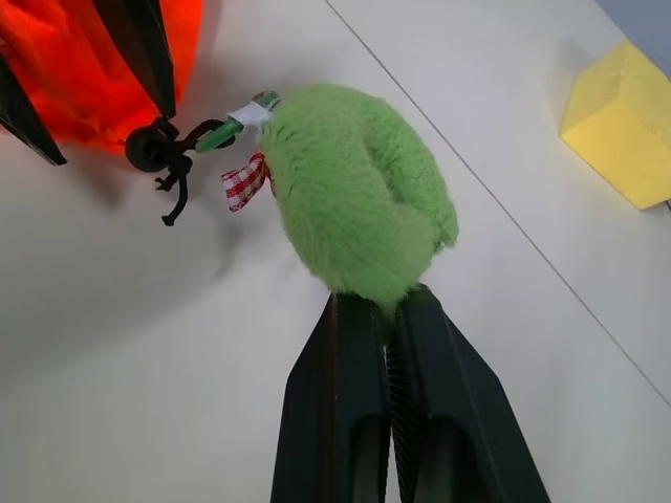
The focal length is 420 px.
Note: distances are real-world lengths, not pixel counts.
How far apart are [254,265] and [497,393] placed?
0.451 ft

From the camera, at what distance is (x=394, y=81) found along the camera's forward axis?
0.28 metres

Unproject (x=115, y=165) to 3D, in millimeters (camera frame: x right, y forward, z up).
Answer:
(-92, 175, 37)

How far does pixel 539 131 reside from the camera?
13.73 inches

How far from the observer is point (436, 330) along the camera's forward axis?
72mm

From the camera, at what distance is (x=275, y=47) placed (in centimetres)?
24.4

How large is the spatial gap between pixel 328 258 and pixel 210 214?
4.81 inches

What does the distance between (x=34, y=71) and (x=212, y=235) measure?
88 mm

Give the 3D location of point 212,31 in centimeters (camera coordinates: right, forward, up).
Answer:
(-6.5, 22.5, 12.1)

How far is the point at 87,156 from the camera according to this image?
0.562 ft

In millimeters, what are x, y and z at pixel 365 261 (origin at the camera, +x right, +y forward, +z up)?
(6, 78, -2)

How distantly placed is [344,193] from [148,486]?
129 mm

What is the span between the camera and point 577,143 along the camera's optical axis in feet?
1.15

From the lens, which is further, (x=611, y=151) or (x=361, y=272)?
(x=611, y=151)

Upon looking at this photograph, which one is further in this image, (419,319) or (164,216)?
(164,216)

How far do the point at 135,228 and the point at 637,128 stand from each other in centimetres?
37.1

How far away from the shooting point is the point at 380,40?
0.969ft

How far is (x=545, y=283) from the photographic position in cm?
27.9

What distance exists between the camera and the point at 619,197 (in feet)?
1.21

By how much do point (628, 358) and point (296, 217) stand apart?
1.026 feet

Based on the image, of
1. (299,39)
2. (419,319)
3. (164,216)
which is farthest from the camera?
(299,39)

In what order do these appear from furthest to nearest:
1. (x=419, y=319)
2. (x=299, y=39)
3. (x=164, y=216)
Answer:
1. (x=299, y=39)
2. (x=164, y=216)
3. (x=419, y=319)

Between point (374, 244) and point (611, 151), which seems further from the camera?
point (611, 151)
